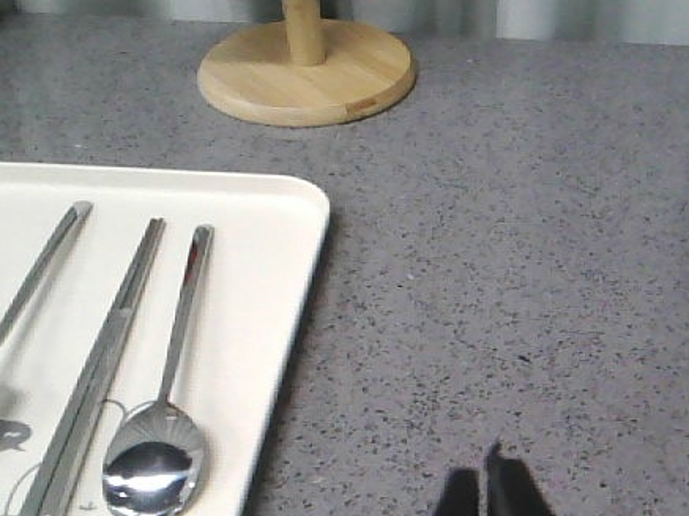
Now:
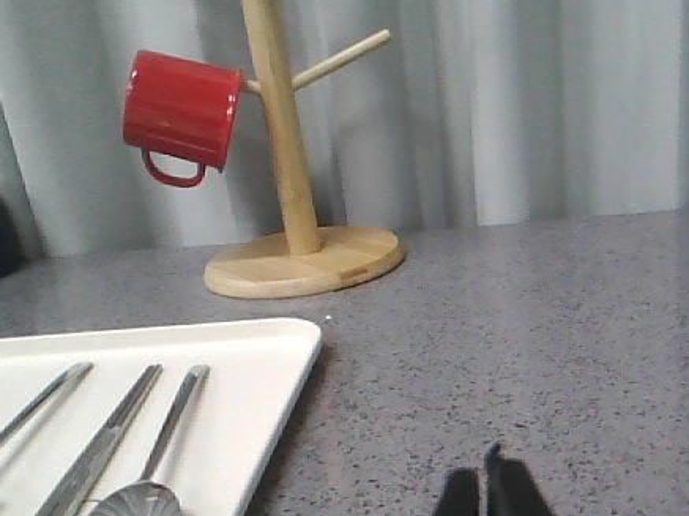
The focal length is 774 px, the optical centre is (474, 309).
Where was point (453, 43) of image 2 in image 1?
out of view
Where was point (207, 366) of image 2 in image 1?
[212, 229]
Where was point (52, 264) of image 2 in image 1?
[27, 26]
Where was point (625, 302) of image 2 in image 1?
[643, 192]
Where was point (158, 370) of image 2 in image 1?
[161, 225]
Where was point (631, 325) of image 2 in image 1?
[645, 230]
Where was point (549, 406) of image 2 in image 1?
[554, 335]
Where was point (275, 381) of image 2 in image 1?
[282, 259]
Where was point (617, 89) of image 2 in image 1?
out of view
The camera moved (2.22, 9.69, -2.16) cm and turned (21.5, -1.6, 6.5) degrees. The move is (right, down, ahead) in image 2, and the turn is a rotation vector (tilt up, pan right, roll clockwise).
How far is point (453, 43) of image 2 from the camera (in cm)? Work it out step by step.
In image 1: out of view, so can't triangulate
Depth ≈ 62.9 cm
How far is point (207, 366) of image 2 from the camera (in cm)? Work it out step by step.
In image 1: (212, 229)
Lens distortion: small
Corrected for the turn = (212, 229) rotated by (-21.5, 1.6, -6.5) degrees = (236, 555)
Disparity in y = 555 − 366 = 189 px
Pixels from centre = 555 − 309 = 246 px
Depth = (focal length × move down − pixels from centre × move ahead) / disparity = (774 × 9.69 − 246 × (-2.16)) / 189 = (7500.06 − (-531.36)) / 189 = 8031.42 / 189 = 42.5 cm
